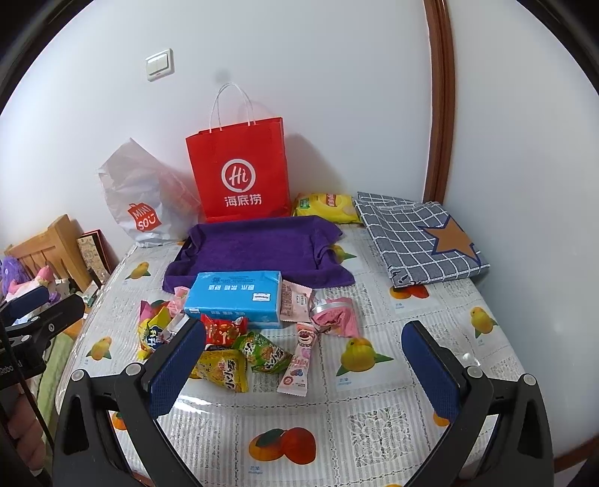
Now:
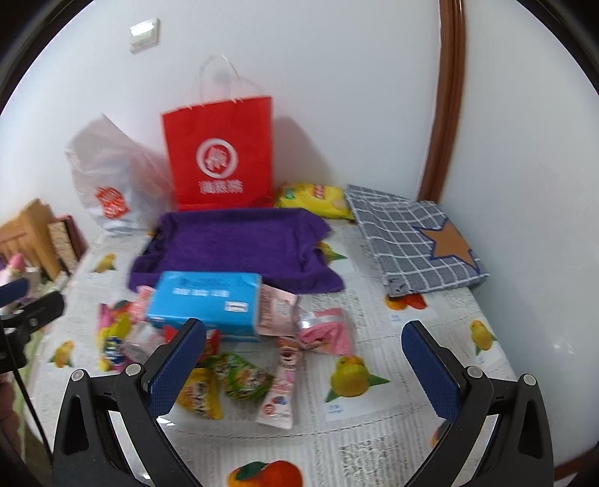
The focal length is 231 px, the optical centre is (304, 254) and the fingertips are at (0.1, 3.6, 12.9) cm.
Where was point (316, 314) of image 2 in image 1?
[327, 301]
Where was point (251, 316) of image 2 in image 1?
[274, 305]
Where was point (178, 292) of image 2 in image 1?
[211, 288]
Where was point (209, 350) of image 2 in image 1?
[239, 333]
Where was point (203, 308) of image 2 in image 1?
[233, 299]
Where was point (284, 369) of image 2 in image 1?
[301, 347]
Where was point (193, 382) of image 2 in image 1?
[224, 359]
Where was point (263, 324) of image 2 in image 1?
[284, 312]
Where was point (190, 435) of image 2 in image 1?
[220, 407]
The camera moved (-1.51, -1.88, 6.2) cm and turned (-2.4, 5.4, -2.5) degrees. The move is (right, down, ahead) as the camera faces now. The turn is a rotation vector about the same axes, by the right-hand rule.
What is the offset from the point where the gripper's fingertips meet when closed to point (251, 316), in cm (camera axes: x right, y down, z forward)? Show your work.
Match in image 1: (274, 305)
Lens distortion: too large to triangulate
Depth by eye ≈ 26.7 cm
Right of the camera ≈ -6.3 cm
Down from the camera ≈ 7.4 cm
From the fingertips = (right, down, depth) − fingertips = (-6.3, 7.4, 26.7) − (0.1, 3.6, 12.9) = (-6.4, 3.8, 13.8) cm
Between the fingers? no
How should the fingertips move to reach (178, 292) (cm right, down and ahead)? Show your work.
Match in image 1: (211, 288)
Lens distortion: too large to triangulate
Depth by eye ≈ 27.8 cm
Right of the camera ≈ -17.1 cm
Down from the camera ≈ 5.1 cm
From the fingertips = (right, down, depth) − fingertips = (-17.1, 5.1, 27.8) − (0.1, 3.6, 12.9) = (-17.2, 1.5, 14.9) cm
Between the fingers? no
